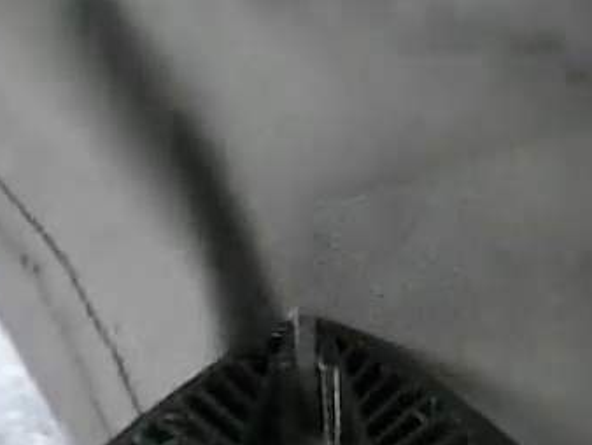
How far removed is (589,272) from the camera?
121 mm

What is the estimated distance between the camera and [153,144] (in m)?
0.127

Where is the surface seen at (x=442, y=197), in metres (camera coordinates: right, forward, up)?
(0.023, 0.124, 0.004)

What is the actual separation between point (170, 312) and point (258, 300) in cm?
1.4

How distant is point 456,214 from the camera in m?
0.124

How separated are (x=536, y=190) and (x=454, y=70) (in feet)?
0.073

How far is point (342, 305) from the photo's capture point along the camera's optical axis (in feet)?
0.420

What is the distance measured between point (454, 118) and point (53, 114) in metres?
0.063

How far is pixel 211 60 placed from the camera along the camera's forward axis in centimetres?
12.6

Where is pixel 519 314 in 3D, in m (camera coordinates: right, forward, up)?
(0.035, 0.123, -0.014)

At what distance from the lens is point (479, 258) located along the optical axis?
124 millimetres

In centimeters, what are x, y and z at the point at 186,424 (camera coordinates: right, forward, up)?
(-1.4, 10.4, -2.6)

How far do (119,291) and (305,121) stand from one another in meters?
0.040

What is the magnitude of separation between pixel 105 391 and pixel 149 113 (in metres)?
0.046

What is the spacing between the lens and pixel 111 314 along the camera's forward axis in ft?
0.428

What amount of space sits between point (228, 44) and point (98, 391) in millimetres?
60

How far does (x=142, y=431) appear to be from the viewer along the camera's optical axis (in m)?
0.101

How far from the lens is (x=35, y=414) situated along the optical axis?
0.456 ft
